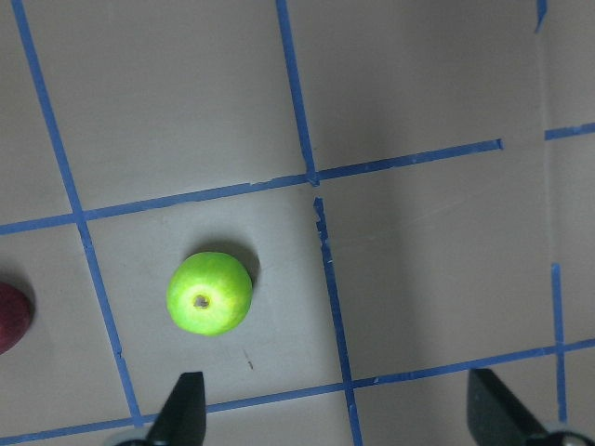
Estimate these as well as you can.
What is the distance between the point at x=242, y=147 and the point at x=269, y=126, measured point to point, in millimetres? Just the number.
33
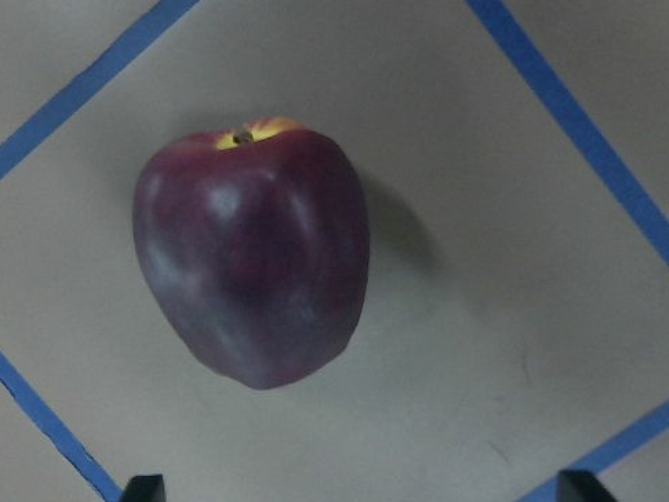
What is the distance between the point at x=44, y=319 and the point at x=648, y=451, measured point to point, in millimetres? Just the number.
245
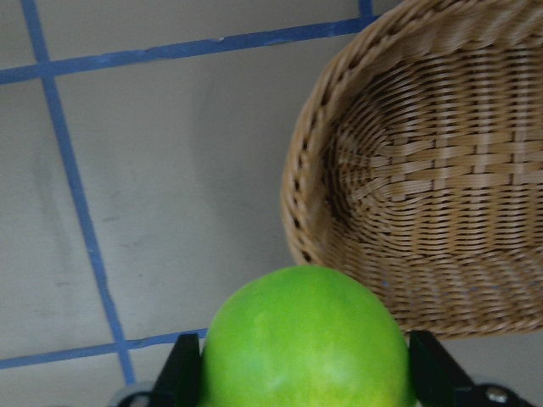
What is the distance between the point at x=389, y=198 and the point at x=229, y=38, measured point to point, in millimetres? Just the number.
176
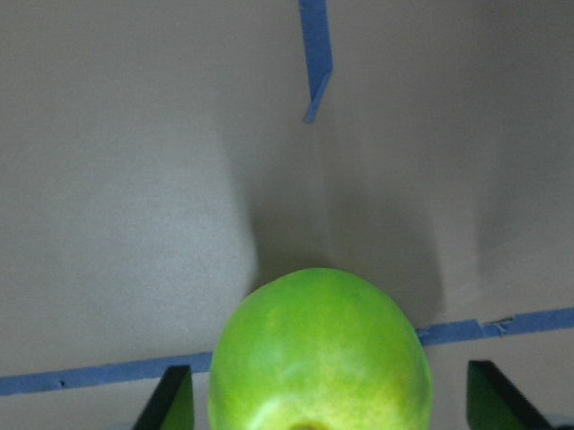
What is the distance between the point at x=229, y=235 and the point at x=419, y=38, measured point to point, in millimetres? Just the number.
106
